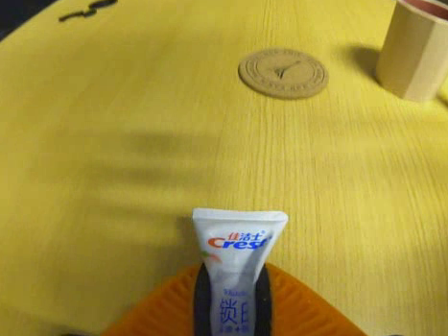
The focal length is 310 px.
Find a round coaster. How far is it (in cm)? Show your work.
Position in the image: (282, 74)
Edges: (238, 69), (327, 78)
Apparent size = sqrt((327 - 238)^2 + (78 - 69)^2) = 89 px
Physical size ≈ 9.4 cm
Depth = focal length * physical size / apparent size = 310 * 9.4 / 89 = 32.7 cm
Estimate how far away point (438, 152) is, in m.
0.239
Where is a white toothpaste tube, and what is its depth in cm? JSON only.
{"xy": [238, 237], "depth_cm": 13.4}
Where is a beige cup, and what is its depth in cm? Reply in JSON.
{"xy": [422, 46], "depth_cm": 24.4}
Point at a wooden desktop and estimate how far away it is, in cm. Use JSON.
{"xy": [56, 148], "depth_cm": 23.3}
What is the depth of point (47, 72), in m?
0.318
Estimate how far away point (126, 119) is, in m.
0.260
